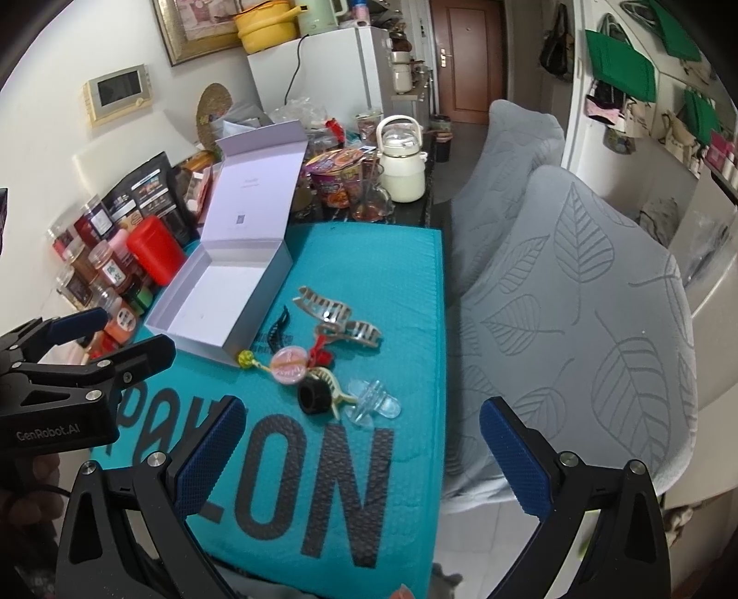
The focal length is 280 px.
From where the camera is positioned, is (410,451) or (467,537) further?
(467,537)

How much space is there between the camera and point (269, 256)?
51.3cm

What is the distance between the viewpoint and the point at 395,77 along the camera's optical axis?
3.980 feet

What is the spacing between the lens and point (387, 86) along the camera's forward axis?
0.936 metres

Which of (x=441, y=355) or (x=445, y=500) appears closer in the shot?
(x=441, y=355)

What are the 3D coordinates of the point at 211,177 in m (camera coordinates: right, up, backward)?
(-0.374, 0.338, -0.570)

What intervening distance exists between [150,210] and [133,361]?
638 millimetres

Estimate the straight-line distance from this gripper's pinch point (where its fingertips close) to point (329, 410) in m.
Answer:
0.222

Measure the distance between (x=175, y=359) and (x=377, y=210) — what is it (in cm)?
48.6

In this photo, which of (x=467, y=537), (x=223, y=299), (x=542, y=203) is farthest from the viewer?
(x=467, y=537)

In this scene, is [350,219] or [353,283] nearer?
[353,283]

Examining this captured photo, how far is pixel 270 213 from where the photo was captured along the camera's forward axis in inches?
19.04

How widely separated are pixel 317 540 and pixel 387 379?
22.1cm

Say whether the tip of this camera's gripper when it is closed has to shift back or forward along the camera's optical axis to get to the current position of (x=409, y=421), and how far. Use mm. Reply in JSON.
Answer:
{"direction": "forward", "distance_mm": 190}

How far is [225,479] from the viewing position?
11.59 inches

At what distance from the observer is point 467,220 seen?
75.4 cm

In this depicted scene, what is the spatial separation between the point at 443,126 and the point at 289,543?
3.107 metres

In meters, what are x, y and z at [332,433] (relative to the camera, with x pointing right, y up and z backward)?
(-0.038, -0.146, -0.325)

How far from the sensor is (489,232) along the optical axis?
25.19 inches

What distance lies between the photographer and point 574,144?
1133mm

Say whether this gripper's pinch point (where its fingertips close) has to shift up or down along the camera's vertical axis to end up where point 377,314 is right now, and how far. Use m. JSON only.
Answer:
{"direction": "up", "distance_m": 0.036}

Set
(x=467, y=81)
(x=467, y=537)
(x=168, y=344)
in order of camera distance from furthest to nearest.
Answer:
(x=467, y=81) → (x=467, y=537) → (x=168, y=344)

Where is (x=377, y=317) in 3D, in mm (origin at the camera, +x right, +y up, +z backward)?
(20, -5, -415)

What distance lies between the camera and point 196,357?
42.0cm

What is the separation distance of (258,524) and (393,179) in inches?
25.11

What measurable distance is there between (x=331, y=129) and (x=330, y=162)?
1.070 ft

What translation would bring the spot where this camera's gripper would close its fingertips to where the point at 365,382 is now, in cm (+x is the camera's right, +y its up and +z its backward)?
(0.1, -5.0, -22.6)
